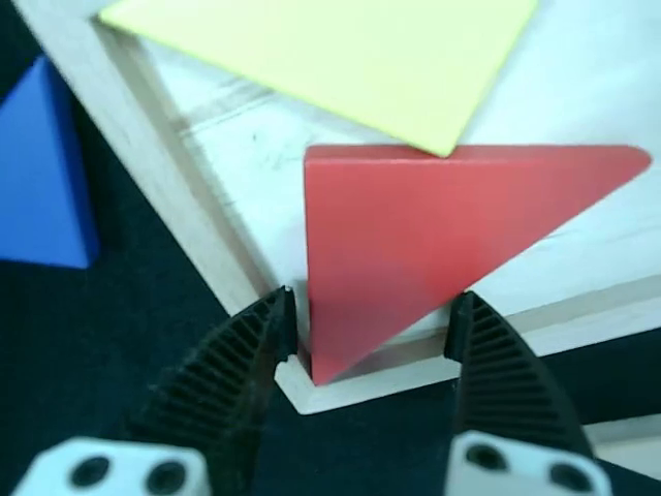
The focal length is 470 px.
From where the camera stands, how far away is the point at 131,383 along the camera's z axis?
0.16m

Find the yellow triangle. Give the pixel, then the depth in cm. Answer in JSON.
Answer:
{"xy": [341, 52], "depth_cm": 9.5}

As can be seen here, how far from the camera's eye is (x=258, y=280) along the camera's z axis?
13.2cm

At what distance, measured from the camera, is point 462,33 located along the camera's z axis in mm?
93

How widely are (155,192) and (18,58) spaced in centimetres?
4.0

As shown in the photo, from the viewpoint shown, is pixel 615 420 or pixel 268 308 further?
pixel 615 420

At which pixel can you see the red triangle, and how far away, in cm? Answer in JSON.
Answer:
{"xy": [412, 226], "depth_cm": 11.8}

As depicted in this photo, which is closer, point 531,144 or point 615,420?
point 531,144

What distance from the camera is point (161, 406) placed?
0.09 meters

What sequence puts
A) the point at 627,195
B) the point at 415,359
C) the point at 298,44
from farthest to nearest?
the point at 415,359 > the point at 627,195 > the point at 298,44

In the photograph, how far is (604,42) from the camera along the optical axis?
0.10m

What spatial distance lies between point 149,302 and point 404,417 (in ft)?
0.31

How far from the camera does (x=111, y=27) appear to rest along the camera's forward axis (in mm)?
98

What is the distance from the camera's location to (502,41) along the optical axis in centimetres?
9.3

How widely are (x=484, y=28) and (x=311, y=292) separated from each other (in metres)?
0.08

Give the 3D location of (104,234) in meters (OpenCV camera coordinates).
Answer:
(-0.059, -0.002, 0.127)

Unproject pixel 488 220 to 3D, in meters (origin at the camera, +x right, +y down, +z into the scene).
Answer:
(0.041, -0.005, 0.117)

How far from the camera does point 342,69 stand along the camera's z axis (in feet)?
0.32

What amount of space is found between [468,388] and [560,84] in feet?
0.22
